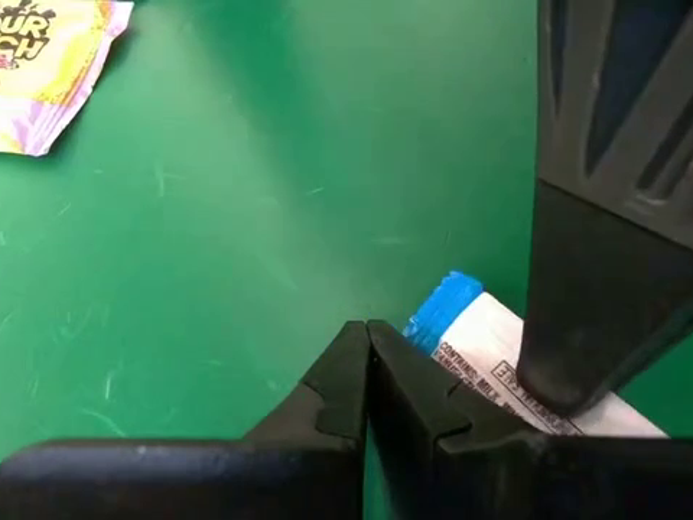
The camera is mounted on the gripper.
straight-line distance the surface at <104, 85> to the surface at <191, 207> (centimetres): 7
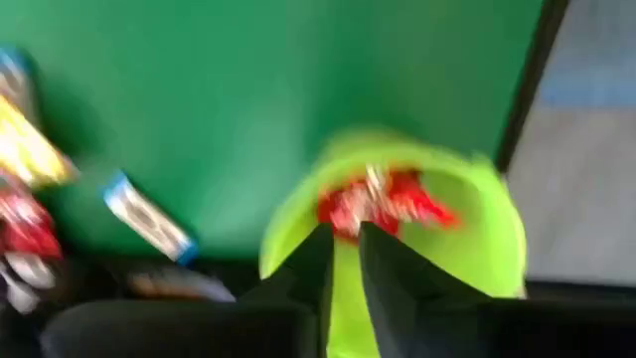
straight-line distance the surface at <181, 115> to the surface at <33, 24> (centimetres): 12
